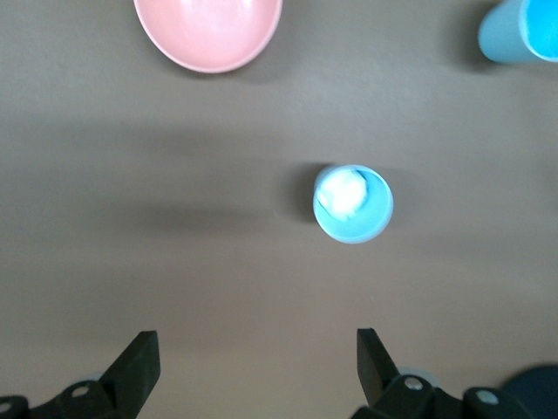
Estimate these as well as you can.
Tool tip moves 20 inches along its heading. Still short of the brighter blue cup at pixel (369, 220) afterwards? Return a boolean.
false
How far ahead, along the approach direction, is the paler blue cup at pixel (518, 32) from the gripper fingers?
About 0.155 metres, forward only.
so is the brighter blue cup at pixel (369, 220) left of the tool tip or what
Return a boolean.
false
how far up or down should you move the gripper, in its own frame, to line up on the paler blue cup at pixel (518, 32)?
For the arm to point straight at the paler blue cup at pixel (518, 32), its up/down shift in the gripper frame is 0.201 metres up.
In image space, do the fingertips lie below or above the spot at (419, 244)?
The fingertips appear below the spot at (419, 244) in the image.
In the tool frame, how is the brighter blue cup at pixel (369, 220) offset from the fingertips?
Go 0.108 metres right, 0.026 metres up and 0.204 metres forward.
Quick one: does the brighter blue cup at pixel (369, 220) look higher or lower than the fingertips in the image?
The brighter blue cup at pixel (369, 220) is higher in the image.
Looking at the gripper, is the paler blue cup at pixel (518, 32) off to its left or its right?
The answer is right.
